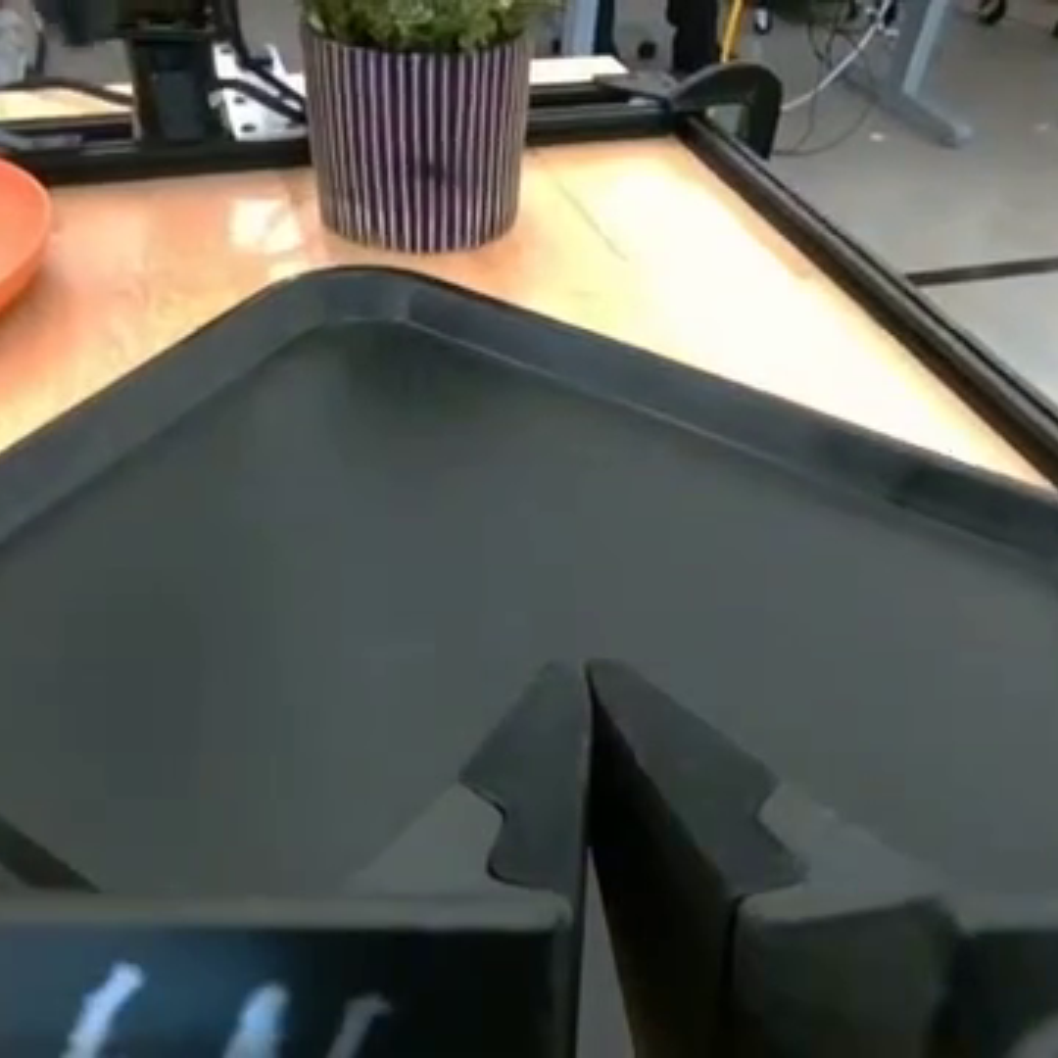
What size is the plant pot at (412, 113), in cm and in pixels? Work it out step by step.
True size ≈ 12.2 cm
Edges: (308, 137), (522, 146)
Apparent size = √((522 - 308)² + (146 - 137)²) = 214 px
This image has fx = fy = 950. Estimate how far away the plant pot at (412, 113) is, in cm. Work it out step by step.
Distance from the camera = focal length × true size / apparent size = 950 × 12.2 / 214 = 54.2 cm
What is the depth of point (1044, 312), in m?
2.127
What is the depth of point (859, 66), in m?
3.089
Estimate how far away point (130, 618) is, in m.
0.351
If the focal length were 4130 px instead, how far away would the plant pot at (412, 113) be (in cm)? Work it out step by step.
Distance from the camera = focal length × true size / apparent size = 4130 × 12.2 / 214 = 235.4 cm
